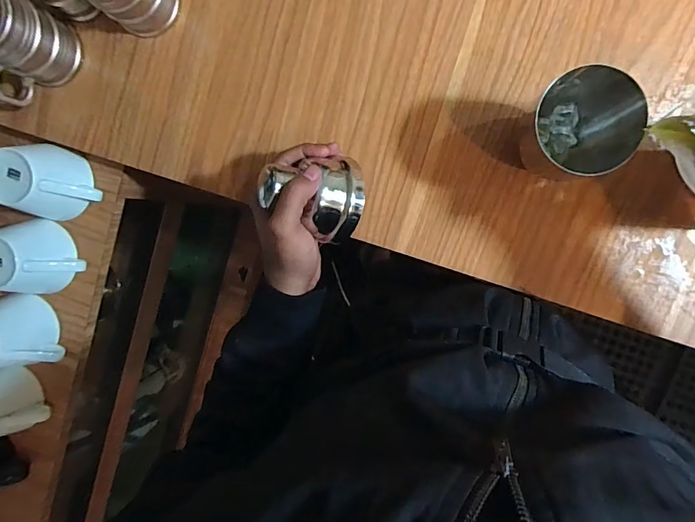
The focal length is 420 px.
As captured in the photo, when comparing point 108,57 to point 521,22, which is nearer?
point 521,22

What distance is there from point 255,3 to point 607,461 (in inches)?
19.46

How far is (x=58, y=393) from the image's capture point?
547 millimetres

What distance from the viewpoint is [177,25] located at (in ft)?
1.495

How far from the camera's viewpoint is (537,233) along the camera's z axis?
16.79 inches

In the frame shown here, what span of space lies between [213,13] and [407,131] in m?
0.241

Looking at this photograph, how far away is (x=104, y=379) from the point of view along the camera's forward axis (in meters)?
0.719

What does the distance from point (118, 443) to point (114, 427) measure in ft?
0.157

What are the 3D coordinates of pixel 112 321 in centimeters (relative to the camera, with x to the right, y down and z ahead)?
(-37.0, 9.5, 68.0)

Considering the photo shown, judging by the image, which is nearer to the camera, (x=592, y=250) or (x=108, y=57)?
(x=592, y=250)

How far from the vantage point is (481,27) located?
0.416 m

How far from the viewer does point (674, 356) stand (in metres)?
1.365

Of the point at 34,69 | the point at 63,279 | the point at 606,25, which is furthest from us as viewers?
the point at 63,279

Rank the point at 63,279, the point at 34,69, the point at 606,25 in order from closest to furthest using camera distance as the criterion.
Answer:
the point at 606,25
the point at 34,69
the point at 63,279

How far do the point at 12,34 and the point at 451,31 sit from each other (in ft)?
1.351

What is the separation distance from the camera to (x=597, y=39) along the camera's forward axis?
1.316 ft

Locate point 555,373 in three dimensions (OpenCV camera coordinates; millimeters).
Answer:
(166, 90, 325)

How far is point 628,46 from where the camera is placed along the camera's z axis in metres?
0.398

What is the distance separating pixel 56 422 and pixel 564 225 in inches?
25.78

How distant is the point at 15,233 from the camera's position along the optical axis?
0.471 meters

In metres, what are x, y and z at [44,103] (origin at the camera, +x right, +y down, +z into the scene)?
(-0.335, -0.174, 0.479)

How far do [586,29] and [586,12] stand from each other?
16 millimetres

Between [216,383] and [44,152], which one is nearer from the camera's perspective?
[216,383]
